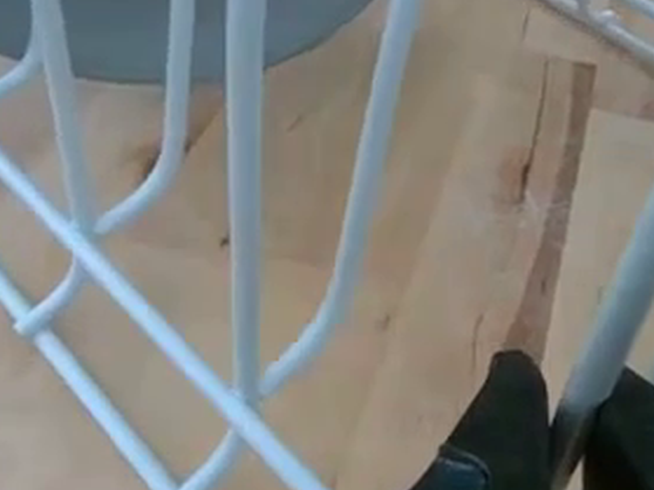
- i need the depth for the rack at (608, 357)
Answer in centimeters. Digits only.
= 8.6
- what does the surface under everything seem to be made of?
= It seems to be made of wood.
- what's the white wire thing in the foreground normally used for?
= It looks like a rack for holding items such as dishes upright.
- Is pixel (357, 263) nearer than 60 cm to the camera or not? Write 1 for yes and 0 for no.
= 1
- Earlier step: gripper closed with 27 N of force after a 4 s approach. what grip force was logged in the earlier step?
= The logged grip force was 27 N.
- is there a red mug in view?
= No, no red mug.
